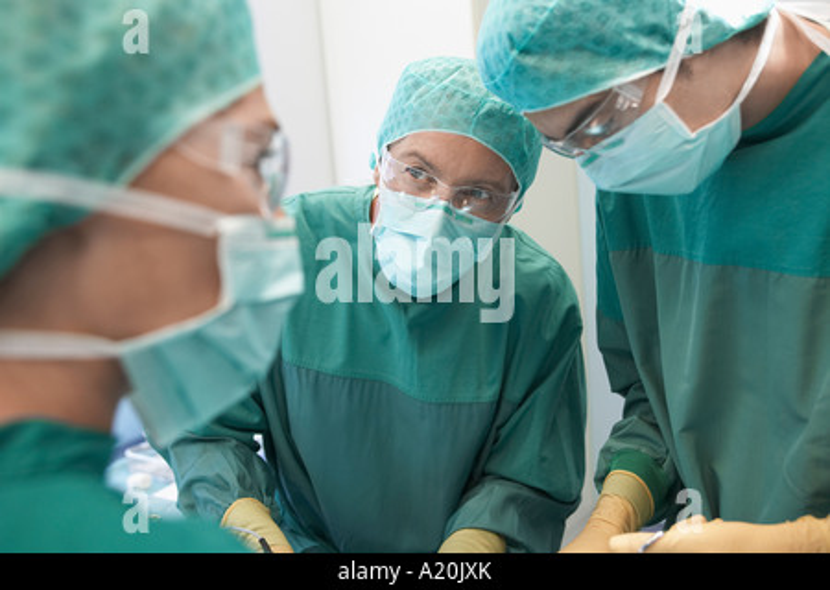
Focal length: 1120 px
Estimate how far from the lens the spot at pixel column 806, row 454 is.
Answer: about 1077 mm
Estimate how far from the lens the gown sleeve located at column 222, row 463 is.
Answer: about 1224 mm
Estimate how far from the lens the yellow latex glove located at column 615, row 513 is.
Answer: about 1205 mm
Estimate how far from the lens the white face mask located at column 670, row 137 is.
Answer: about 1069 mm
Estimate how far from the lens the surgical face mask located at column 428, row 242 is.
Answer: about 1219 mm
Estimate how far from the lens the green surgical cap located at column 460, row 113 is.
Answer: about 1227 mm
